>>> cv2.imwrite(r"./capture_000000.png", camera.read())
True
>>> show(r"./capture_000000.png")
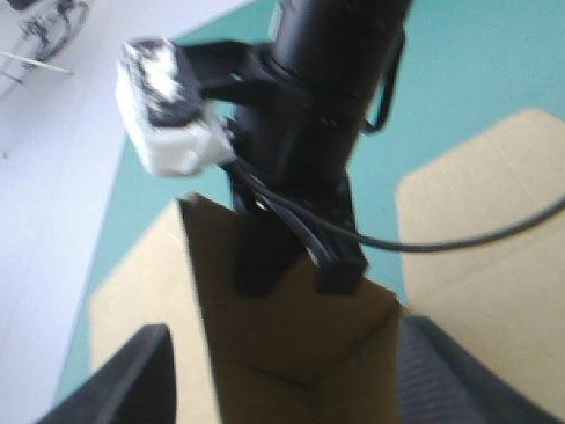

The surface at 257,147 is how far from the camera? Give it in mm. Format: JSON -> {"answer_mm": 258}
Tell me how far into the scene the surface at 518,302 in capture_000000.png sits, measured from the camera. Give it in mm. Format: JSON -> {"answer_mm": 366}
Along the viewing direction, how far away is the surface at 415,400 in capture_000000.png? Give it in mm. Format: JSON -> {"answer_mm": 105}
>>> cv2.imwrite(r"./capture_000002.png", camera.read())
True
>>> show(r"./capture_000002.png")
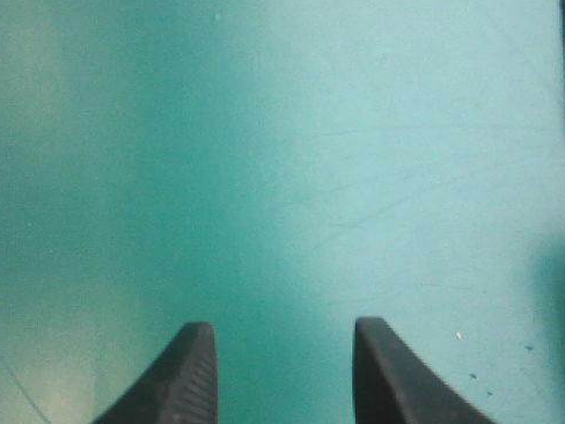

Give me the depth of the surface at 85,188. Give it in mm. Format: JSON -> {"answer_mm": 280}
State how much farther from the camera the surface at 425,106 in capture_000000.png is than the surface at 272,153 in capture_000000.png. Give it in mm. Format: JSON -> {"answer_mm": 230}
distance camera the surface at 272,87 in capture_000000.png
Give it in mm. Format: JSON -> {"answer_mm": 243}
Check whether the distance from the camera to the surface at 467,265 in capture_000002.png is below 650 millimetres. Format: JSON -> {"answer": true}
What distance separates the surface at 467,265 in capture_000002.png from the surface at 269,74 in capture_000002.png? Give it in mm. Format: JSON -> {"answer_mm": 134}
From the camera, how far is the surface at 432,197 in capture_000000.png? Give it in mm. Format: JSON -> {"answer_mm": 439}
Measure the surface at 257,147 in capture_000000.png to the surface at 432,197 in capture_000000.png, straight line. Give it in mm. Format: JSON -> {"answer_mm": 221}
